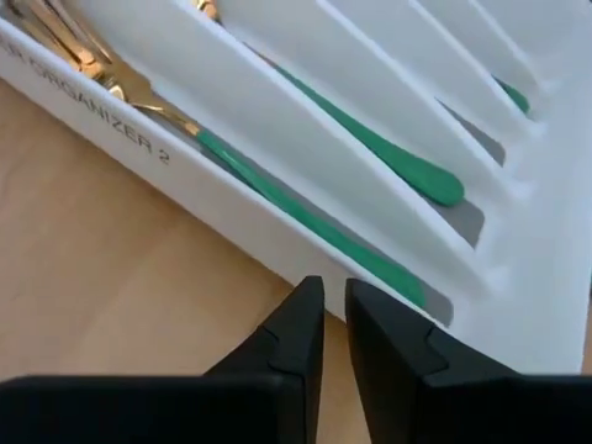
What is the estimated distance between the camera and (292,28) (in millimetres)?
204

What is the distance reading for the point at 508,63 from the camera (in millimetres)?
264

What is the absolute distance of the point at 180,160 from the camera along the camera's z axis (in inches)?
5.41

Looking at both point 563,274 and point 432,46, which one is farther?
point 432,46

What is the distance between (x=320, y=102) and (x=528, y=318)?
0.135m

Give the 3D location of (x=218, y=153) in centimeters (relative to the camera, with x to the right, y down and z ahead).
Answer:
(-3.3, -2.9, 17.0)

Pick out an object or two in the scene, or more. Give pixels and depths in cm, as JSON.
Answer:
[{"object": "white organizer tray", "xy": [88, 99], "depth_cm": 13.8}]

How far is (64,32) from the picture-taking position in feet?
0.566

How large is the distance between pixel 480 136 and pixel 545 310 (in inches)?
5.00

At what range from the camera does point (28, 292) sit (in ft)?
0.434

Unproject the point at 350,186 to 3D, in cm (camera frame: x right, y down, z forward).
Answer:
(2.3, -1.5, 17.1)

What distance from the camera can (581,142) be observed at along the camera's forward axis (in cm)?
20.2

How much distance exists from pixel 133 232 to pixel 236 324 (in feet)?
0.173

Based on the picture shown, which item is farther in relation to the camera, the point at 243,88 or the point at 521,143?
the point at 521,143

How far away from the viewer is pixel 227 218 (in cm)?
14.6

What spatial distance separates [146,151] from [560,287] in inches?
6.19

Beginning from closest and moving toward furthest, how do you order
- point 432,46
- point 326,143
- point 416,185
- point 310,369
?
1. point 310,369
2. point 326,143
3. point 416,185
4. point 432,46

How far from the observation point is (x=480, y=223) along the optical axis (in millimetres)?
202
